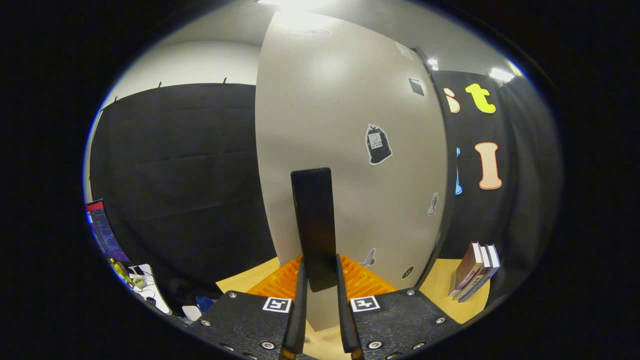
[request] Estimate how far from the lens the spot at pixel column 324, row 63 is.
[reply] 0.139 meters
